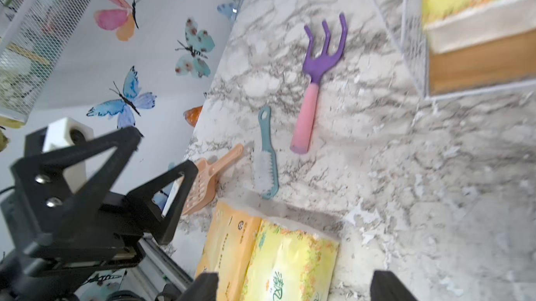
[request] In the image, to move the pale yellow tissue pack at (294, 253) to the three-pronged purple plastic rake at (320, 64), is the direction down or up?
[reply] Up.
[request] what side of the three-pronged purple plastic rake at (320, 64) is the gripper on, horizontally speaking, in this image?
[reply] Left.
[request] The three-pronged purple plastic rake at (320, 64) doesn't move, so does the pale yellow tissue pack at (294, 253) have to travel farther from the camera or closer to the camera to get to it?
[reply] Farther.
